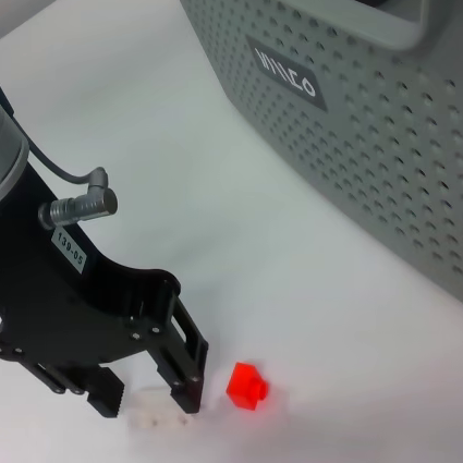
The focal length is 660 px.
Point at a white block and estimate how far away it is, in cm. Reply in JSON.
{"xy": [156, 411], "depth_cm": 32.3}
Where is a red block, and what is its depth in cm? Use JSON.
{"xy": [246, 385], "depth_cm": 29.8}
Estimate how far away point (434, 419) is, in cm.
26.7
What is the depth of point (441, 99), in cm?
19.6
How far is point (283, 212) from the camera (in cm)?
36.9
